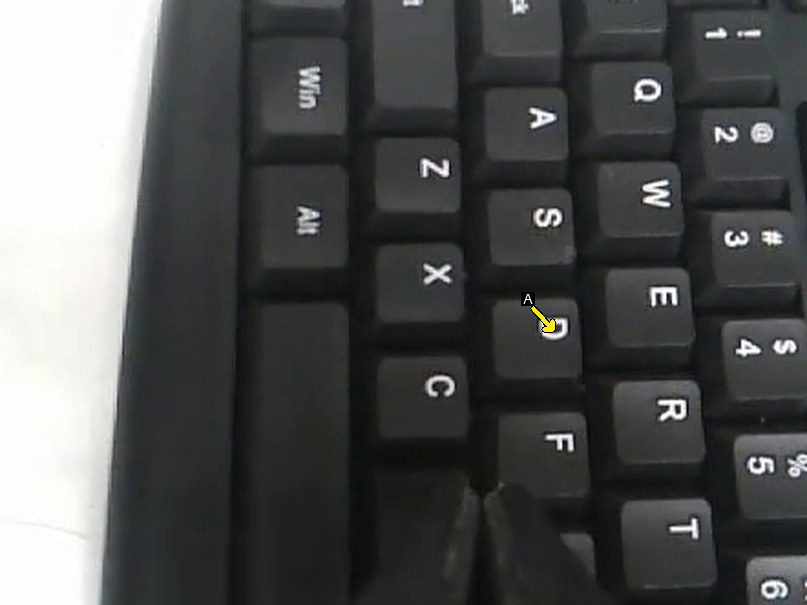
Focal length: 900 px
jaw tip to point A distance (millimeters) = 46
